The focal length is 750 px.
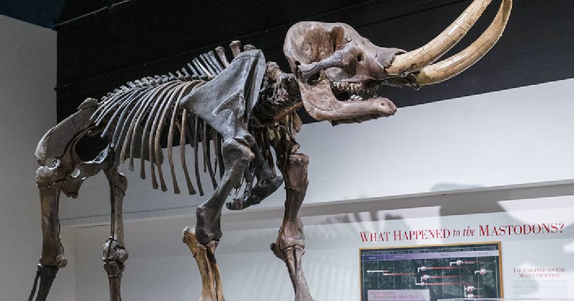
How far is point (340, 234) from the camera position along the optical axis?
6.07 meters

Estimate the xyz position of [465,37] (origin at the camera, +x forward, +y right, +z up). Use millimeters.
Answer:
(5457, 1297, 823)

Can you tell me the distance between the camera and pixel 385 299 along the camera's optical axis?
5.66 meters

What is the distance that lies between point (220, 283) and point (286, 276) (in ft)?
6.67

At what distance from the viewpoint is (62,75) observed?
27.2 feet

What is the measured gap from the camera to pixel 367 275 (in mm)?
5834

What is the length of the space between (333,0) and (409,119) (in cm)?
125

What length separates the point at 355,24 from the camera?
5.99 metres

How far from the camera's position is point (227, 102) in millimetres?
4359

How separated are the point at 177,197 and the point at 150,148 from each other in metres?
2.17

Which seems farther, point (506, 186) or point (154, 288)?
point (154, 288)

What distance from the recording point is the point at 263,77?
4554 millimetres

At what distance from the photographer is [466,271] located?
5307mm

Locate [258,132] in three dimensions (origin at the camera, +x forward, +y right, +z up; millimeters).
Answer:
(4799, -182, 114)

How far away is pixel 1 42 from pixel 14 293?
2624mm

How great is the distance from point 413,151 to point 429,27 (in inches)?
36.9

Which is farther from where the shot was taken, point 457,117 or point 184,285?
point 184,285

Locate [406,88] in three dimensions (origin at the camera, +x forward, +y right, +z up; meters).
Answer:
(5.76, 0.92, 0.47)

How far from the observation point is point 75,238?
8.40 meters

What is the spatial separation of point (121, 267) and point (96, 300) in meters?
2.76
